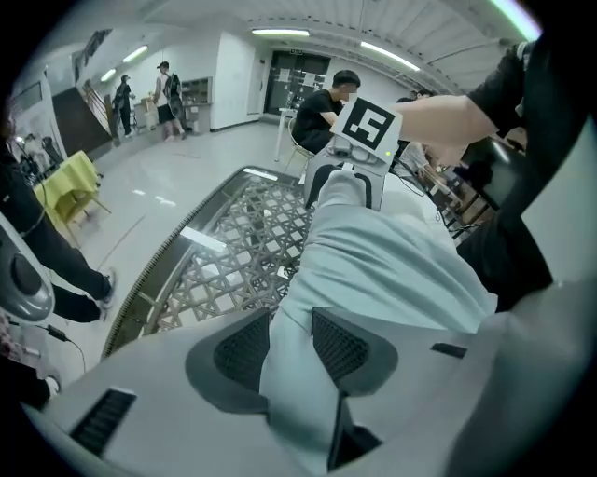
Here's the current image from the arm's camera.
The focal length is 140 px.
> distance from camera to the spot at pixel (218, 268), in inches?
8.7 inches
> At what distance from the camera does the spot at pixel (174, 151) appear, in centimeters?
175.0 centimeters
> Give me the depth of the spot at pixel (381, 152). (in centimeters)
15.4 centimeters
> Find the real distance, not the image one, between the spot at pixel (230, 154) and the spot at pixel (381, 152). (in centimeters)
244.5 centimeters
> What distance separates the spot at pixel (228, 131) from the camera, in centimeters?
275.6 centimeters
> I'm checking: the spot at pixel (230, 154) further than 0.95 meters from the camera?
yes
